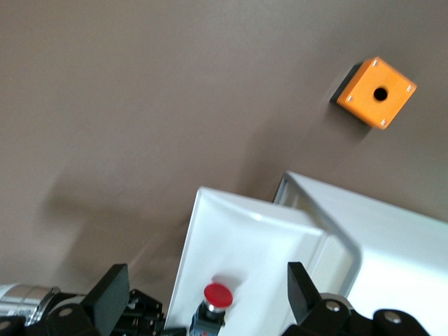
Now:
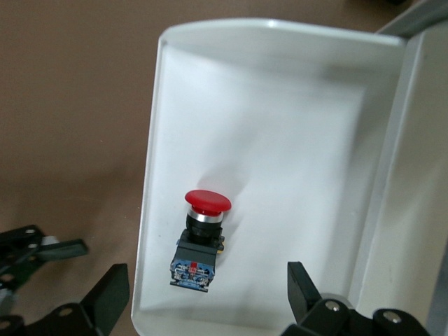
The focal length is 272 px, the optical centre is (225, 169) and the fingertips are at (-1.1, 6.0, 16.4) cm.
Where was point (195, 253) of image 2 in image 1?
[206, 328]
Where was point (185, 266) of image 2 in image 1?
[199, 333]
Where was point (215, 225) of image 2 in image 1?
[221, 312]
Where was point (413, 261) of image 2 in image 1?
out of view
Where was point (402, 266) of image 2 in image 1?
out of view
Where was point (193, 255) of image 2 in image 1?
[205, 328]
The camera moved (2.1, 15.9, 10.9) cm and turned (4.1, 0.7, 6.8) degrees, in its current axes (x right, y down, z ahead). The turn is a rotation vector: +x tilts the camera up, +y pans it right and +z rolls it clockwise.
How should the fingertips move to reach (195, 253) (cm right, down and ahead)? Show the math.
Match in image 1: (206, 328)
Lens distortion: small
Without the rotation = (206, 328) rotated by (-4.1, -0.7, -6.8) degrees = (223, 357)
Disparity in y = 357 - 253 = 104 px
Pixels from centre = 357 - 169 = 188 px
Depth = (focal length * move down - pixels from centre * move ahead) / disparity = (272 * 15.9 - 188 * 10.9) / 104 = (4324.8 - 2049.2) / 104 = 2275.6 / 104 = 21.9 cm
Right of the camera = (x - centre x) * depth / focal length = (195 - 225) * 21.9 / 272 = -2.4 cm
Down from the camera = (y - centre y) * depth / focal length = (253 - 169) * 21.9 / 272 = 6.8 cm
From the fingertips = (right, down, depth) - fingertips = (-2.4, 6.8, 21.9) - (-1.1, 6.0, 16.4) = (-1.3, 0.8, 5.5) cm
Between the fingers? no
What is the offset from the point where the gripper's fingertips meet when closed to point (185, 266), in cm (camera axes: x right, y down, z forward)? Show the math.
Match in image 1: (199, 333)
Lens distortion: small
Without the rotation = (199, 333) rotated by (-4.1, -0.7, -6.8) degrees = (216, 363)
Disparity in y = 363 - 266 = 97 px
Pixels from centre = 363 - 169 = 194 px
Depth = (focal length * move down - pixels from centre * move ahead) / disparity = (272 * 15.9 - 194 * 10.9) / 97 = (4324.8 - 2114.6) / 97 = 2210.2 / 97 = 22.8 cm
Right of the camera = (x - centre x) * depth / focal length = (185 - 225) * 22.8 / 272 = -3.4 cm
Down from the camera = (y - centre y) * depth / focal length = (266 - 169) * 22.8 / 272 = 8.1 cm
From the fingertips = (right, down, depth) - fingertips = (-3.4, 8.1, 22.8) - (-1.1, 6.0, 16.4) = (-2.3, 2.1, 6.4) cm
Between the fingers? no
